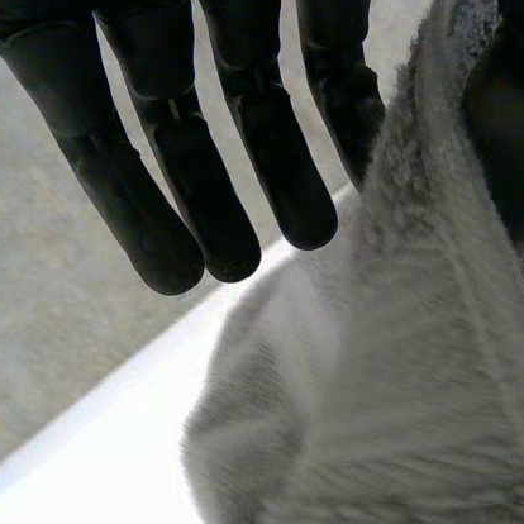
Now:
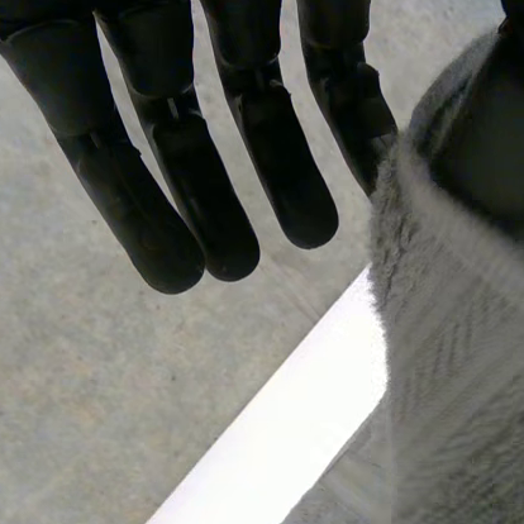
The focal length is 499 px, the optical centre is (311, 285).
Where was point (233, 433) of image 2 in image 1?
[209, 302]
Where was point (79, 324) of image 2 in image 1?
[54, 154]
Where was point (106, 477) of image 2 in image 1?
[68, 324]
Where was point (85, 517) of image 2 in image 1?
[41, 360]
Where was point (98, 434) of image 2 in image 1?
[63, 278]
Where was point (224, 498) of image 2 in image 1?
[178, 356]
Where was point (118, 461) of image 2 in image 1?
[82, 310]
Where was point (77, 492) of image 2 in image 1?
[35, 334]
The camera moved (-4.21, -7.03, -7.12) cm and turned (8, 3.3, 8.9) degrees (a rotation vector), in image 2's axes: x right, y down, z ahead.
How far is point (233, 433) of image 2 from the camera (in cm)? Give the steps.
Same point in image 1: (209, 302)
Lens distortion: small
With the camera's turn undone = (209, 302) rotated by (-8, -3.3, -8.9) degrees = (186, 391)
Disparity in x = 186 − 233 = -47 px
Pixels from centre = 186 − 311 = -125 px
Depth = (focal length × move right − pixels from centre × move ahead) ÷ disparity = (499 × (-4.21) − (-125) × (-7.12)) ÷ (-47) = (-2100.79 − 890) ÷ (-47) = -2990.79 ÷ (-47) = 63.6 cm
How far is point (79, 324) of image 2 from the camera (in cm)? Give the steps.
Same point in image 1: (54, 154)
Lens distortion: small
With the camera's turn undone = (54, 154) rotated by (-8, -3.3, -8.9) degrees = (10, 267)
Disparity in x = 10 − 79 = -69 px
Pixels from centre = 10 − 311 = -301 px
Depth = (focal length × move right − pixels from centre × move ahead) ÷ disparity = (499 × (-4.21) − (-301) × (-7.12)) ÷ (-69) = (-2100.79 − 2143.12) ÷ (-69) = -4243.91 ÷ (-69) = 61.5 cm
